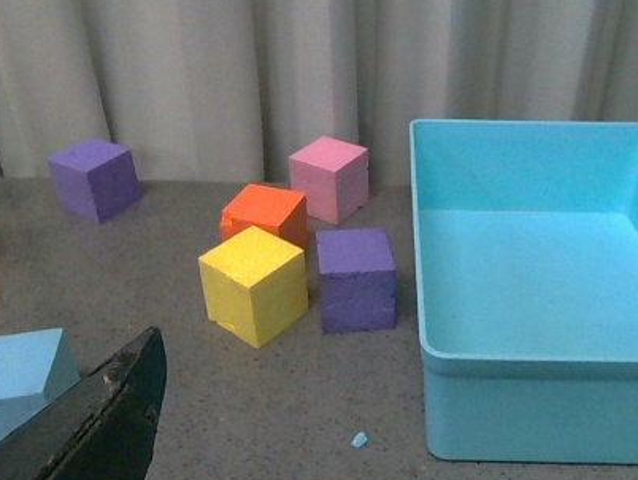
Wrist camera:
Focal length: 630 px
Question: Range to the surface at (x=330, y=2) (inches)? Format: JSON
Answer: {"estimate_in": 24.4}

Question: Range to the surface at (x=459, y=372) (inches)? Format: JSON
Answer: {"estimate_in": 13.7}

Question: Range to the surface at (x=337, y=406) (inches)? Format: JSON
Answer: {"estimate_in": 17.7}

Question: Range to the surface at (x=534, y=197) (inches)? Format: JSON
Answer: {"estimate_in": 25.4}

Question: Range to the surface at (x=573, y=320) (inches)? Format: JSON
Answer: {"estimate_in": 20.1}

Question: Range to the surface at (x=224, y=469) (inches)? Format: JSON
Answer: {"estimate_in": 16.2}

